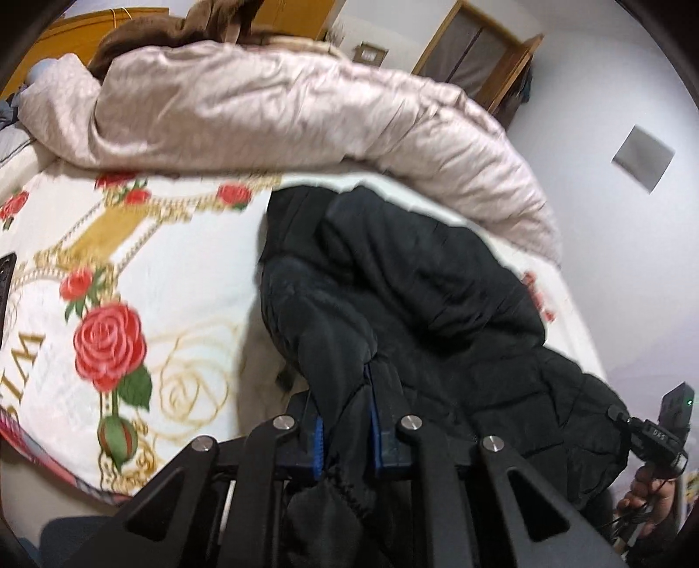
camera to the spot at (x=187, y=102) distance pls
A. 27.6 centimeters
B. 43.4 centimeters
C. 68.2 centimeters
A
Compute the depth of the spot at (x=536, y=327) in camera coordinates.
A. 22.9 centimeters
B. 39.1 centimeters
B
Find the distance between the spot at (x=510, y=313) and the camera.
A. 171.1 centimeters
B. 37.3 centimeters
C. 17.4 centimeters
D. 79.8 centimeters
B
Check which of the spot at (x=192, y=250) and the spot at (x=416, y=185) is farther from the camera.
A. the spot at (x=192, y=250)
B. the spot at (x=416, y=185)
B
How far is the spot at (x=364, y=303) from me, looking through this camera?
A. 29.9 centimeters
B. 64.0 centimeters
A
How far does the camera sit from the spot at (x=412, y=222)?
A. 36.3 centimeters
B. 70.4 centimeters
A
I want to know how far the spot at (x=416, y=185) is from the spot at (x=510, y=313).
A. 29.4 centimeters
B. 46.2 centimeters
B
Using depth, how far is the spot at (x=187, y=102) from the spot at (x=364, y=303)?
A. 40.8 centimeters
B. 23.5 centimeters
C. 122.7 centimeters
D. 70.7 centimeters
A
